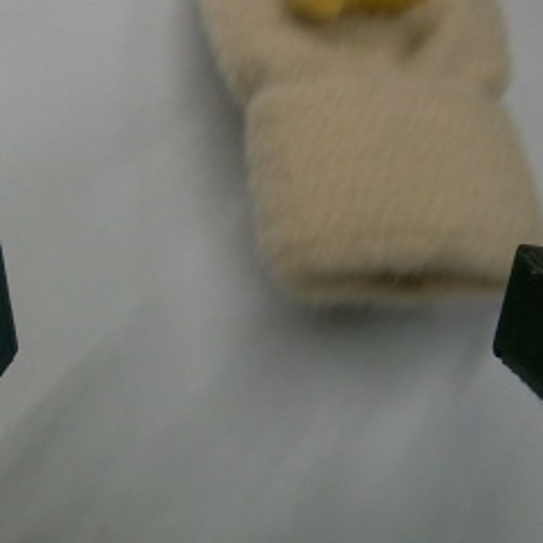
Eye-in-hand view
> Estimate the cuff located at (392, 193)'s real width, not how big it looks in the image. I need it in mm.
63 mm
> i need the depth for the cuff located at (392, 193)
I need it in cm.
11 cm
